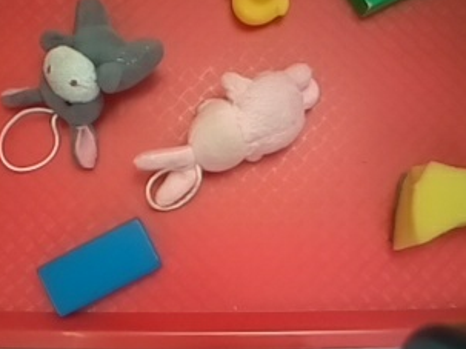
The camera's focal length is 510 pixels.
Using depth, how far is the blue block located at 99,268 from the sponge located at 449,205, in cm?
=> Roughly 18.3cm in a straight line.
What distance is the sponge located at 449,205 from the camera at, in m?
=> 0.258m.
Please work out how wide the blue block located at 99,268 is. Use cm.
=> It's about 2.8cm across.
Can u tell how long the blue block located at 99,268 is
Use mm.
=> Looks like 59mm.
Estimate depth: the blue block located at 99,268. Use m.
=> Around 0.260m.
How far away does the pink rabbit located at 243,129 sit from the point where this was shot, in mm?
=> 254mm.
